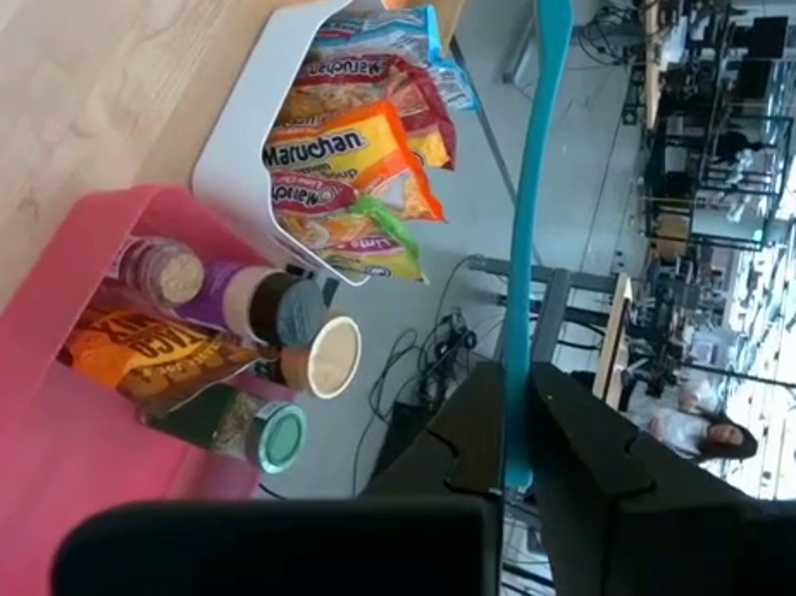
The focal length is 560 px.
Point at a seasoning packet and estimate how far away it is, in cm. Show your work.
Position in the image: (345, 81)
Opposite edges: (299, 75), (452, 122)
Span in pixels = sqrt((452 - 299)**2 + (122 - 75)**2) = 160 px
Real span ~ 11.7 cm
Distance from the camera = focal length * real span / span in pixels = 560 * 11.7 / 160 = 41.0 cm
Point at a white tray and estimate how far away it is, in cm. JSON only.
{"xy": [231, 173], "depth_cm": 36.7}
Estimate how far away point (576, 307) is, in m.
3.259
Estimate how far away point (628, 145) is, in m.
5.268
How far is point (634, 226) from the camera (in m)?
5.220
